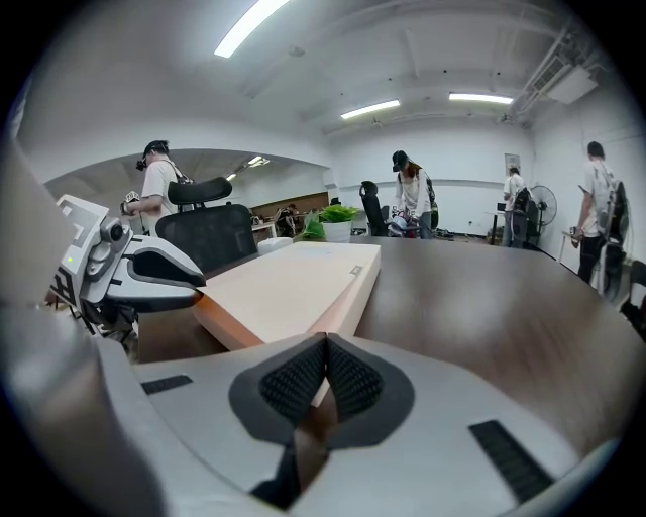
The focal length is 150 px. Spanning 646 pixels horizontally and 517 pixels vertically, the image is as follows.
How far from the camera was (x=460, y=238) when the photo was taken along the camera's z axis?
10.038 ft

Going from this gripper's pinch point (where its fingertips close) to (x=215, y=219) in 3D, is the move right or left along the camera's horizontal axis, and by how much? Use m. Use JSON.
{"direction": "left", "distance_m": 0.592}

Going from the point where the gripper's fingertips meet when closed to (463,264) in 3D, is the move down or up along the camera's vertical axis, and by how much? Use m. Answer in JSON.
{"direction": "up", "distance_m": 0.040}

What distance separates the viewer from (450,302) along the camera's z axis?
20.9 cm

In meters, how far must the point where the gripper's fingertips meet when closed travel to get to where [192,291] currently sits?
0.134

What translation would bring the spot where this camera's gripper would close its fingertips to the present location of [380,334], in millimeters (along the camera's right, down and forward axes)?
(76, 44, 72)

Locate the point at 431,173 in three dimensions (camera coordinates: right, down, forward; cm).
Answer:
(265.3, -217.4, 310.1)

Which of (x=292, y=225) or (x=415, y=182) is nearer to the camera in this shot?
(x=415, y=182)

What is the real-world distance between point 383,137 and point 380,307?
15.791ft

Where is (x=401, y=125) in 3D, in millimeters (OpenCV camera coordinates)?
(1935, -3456, 2955)

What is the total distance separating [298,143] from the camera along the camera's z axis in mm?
3223

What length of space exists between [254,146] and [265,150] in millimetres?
263

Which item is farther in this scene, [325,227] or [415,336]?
[325,227]

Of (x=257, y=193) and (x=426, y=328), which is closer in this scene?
(x=426, y=328)

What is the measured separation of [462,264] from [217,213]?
107.1cm

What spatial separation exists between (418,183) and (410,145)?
9.076ft

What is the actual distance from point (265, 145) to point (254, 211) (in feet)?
16.055

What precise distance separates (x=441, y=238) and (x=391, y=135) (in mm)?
2996

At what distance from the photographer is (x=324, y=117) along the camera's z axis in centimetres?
302.5

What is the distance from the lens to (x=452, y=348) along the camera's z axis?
13.4 centimetres

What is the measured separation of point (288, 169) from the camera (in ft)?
17.601

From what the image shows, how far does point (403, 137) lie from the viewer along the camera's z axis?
3.079 m

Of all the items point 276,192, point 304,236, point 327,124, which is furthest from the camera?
point 276,192

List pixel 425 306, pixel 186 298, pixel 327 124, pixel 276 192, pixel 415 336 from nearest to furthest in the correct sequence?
pixel 186 298 < pixel 415 336 < pixel 425 306 < pixel 327 124 < pixel 276 192

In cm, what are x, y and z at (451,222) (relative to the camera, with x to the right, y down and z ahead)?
(329.3, -96.2, 329.2)

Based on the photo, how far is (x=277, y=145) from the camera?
2762 mm

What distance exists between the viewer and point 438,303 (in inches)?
8.40
